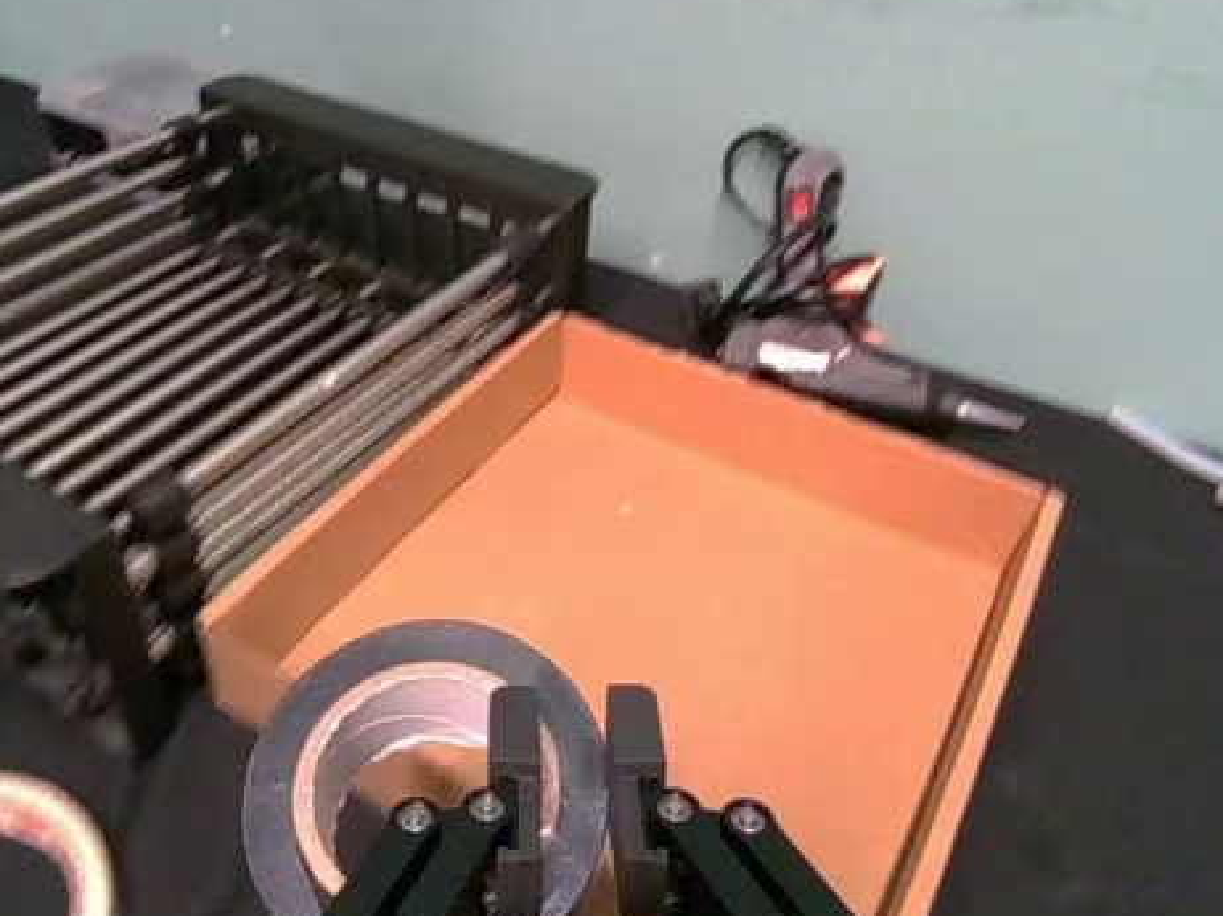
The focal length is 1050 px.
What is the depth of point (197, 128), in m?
0.492
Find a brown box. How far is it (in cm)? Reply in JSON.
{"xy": [692, 530], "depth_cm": 38.4}
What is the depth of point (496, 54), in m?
0.525
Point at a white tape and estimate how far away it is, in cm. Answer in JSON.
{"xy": [9, 806], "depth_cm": 28.1}
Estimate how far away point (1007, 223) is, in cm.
42.9
